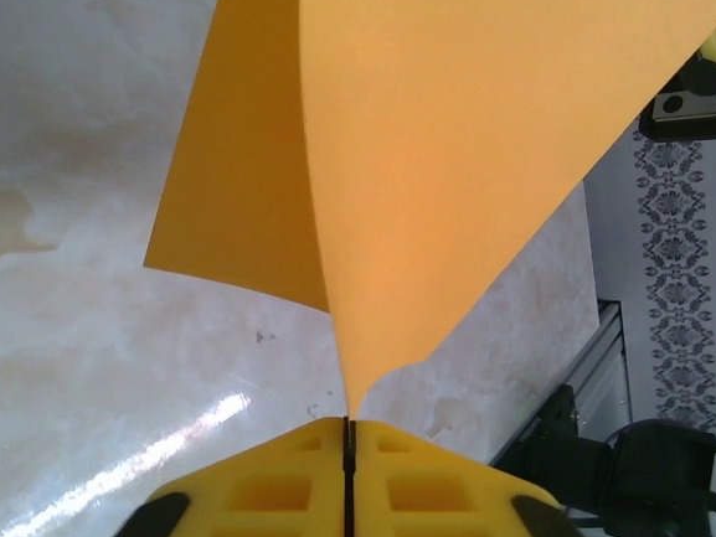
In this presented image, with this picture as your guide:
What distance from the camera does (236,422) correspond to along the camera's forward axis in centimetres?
23.8

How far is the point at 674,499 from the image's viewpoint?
1.166ft

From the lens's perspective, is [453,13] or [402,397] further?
[402,397]

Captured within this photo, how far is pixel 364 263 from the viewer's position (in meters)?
0.082

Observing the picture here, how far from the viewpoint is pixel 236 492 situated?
6.6cm

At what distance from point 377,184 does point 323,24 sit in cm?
2.5

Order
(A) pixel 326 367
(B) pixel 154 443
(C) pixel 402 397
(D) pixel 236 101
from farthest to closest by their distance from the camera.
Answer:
(C) pixel 402 397 → (A) pixel 326 367 → (B) pixel 154 443 → (D) pixel 236 101

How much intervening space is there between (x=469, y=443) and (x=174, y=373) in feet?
0.881

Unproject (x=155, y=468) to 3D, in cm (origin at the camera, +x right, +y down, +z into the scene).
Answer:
(-8.8, 8.7, 20.9)

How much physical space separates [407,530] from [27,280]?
0.174 m

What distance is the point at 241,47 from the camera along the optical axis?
82mm

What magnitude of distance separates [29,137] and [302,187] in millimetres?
141

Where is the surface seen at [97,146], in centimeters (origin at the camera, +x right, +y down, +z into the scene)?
(-10.4, -4.9, 19.1)

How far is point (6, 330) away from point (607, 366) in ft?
2.202

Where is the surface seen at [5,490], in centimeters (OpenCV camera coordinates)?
(-12.5, 7.9, 16.9)

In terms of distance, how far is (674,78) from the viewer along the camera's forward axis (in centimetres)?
16.3

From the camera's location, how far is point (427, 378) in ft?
1.166

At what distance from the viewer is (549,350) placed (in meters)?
0.512

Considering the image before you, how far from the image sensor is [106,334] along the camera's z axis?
0.636ft

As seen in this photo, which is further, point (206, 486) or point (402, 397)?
point (402, 397)

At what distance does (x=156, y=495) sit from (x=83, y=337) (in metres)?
0.149

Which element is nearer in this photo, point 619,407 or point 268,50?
point 268,50

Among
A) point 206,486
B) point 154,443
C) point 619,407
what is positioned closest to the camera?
point 206,486
